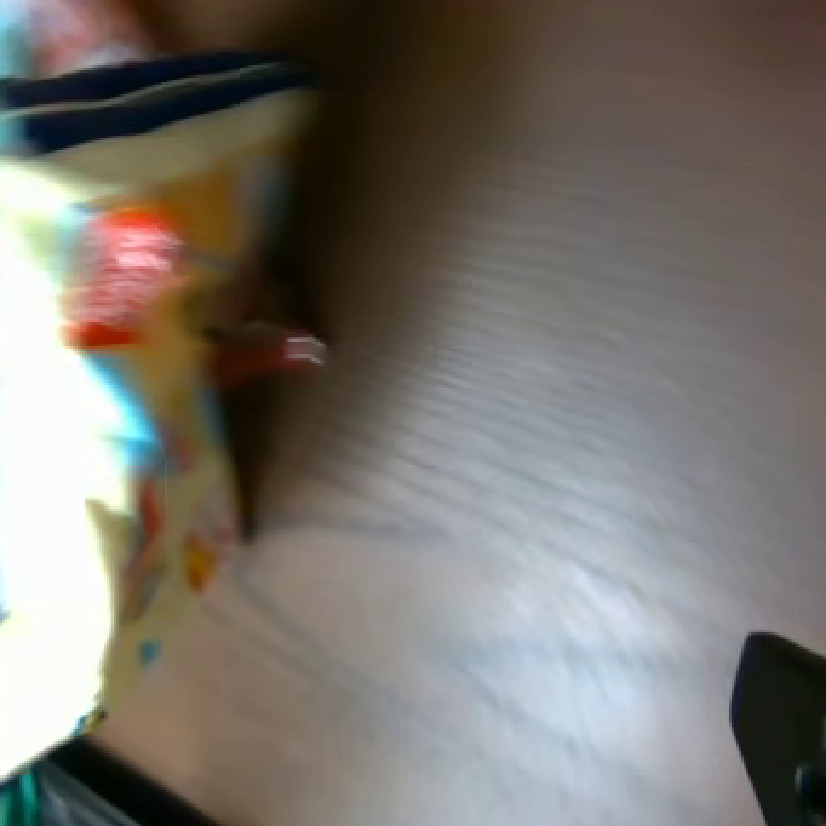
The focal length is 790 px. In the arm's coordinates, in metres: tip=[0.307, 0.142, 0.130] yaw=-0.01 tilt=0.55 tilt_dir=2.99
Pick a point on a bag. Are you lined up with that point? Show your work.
Bag: at (88, 415)
Going straight down, the gripper lands at: (592, 404)
Error right in the picture ≈ -0.095 m
Error up in the picture ≈ 0.006 m
Picture right, in the arm's axes = (cos(yaw), sin(yaw)) = (cos(-0.01), sin(-0.01)) = (1.000, -0.010)
Picture up, in the arm's axes = (-sin(yaw), cos(yaw)) = (0.010, 1.000)
Move = error right × picture right + error up × picture up = -0.095 × (1.000, -0.010) + 0.006 × (0.010, 1.000) = (-0.095, 0.007) m
New position = tip + move = (0.307, 0.142) + (-0.095, 0.007) = (0.212, 0.149) m
Distance to move = √((-0.095)² + 0.007²) = 0.095 m
Lined up (within 0.02 m)? 0.095 ≥ 0.02, so no
